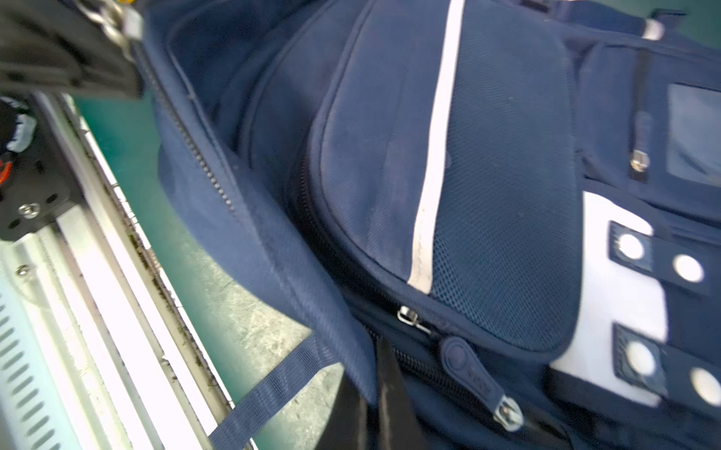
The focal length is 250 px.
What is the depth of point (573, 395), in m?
0.13
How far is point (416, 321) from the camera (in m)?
0.11
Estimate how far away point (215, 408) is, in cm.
19.9
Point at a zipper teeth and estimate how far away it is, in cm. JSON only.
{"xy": [159, 91], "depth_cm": 6.8}
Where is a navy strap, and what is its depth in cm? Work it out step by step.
Pixel: (241, 433)
Opposite edges: (258, 384), (280, 408)
Size in pixels = sqrt((280 - 258)^2 + (408 - 384)^2) = 33 px
Physical size: about 2.5 cm
Depth = focal length * physical size / size in pixels = 250 * 2.5 / 33 = 18.9 cm
